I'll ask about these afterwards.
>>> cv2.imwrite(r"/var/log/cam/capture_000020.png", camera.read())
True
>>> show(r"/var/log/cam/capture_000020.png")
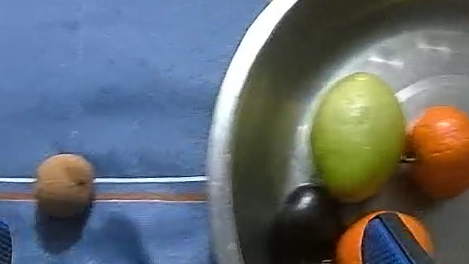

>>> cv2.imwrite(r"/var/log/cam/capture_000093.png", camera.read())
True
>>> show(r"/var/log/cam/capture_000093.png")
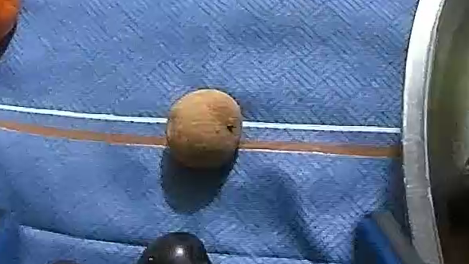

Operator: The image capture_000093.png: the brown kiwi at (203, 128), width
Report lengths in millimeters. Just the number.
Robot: 24
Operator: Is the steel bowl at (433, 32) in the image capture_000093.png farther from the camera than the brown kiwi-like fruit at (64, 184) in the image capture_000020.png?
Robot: no
